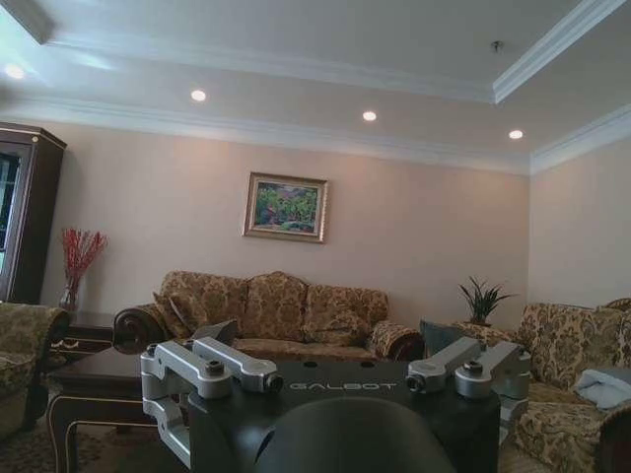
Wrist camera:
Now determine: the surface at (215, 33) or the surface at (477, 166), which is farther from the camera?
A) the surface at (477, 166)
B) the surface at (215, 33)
A
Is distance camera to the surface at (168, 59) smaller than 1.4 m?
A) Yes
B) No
B
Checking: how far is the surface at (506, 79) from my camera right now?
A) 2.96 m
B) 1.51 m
A
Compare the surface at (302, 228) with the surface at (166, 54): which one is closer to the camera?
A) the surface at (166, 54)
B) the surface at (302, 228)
A
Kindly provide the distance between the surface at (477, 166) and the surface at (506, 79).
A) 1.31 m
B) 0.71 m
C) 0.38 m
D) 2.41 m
A
